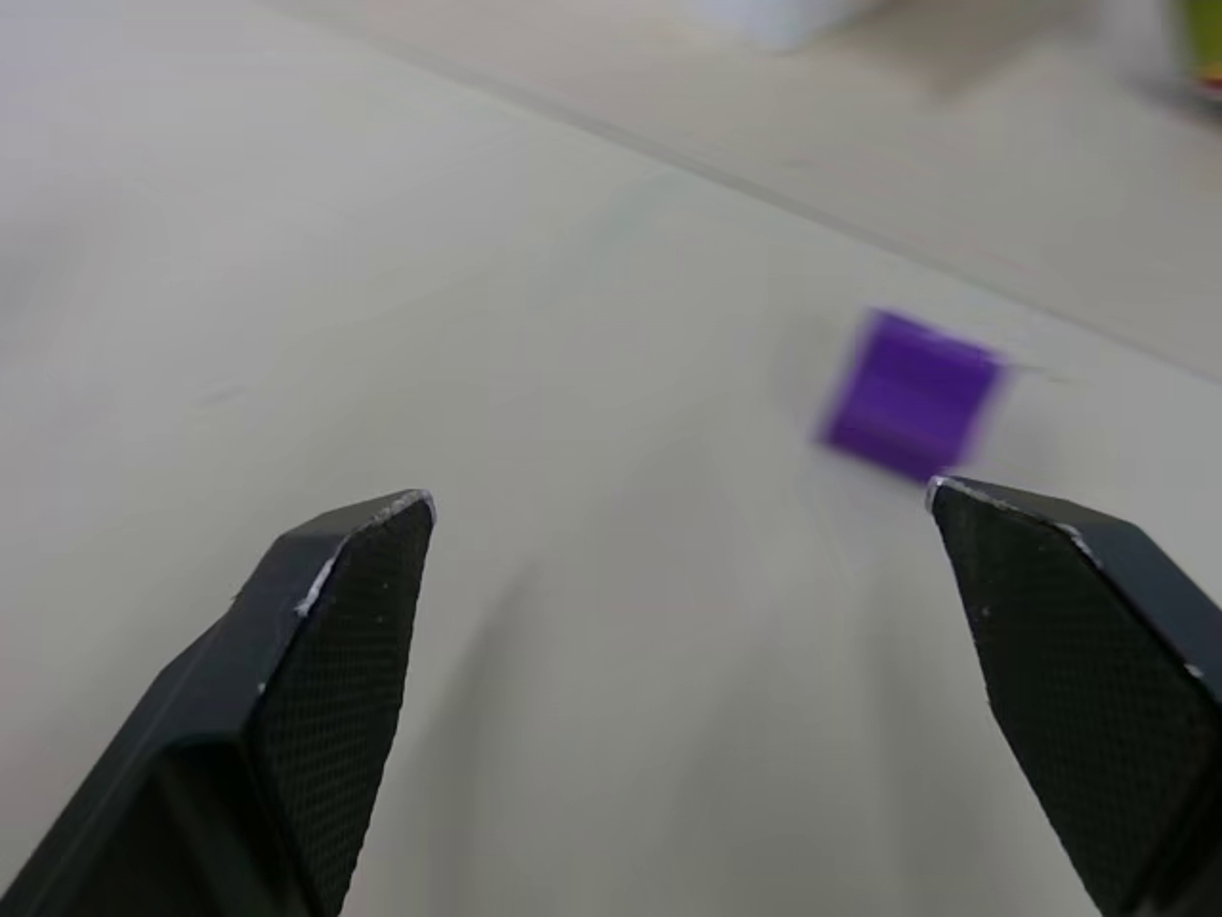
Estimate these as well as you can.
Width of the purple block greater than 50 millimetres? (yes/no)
No
